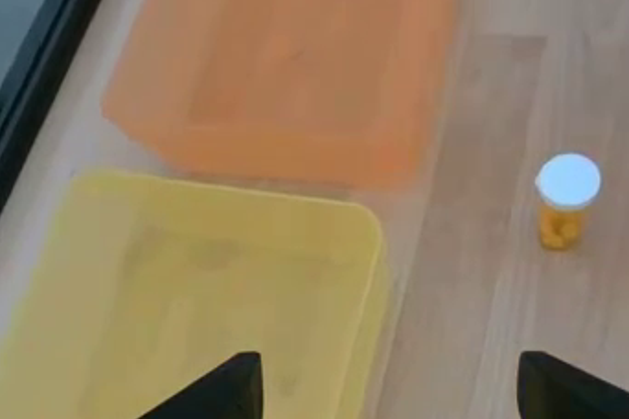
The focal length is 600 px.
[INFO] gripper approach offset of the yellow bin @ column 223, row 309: 0.23 metres.
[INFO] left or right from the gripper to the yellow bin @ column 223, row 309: Left.
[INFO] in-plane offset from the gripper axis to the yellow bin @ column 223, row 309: Left by 0.08 metres and down by 0.08 metres.
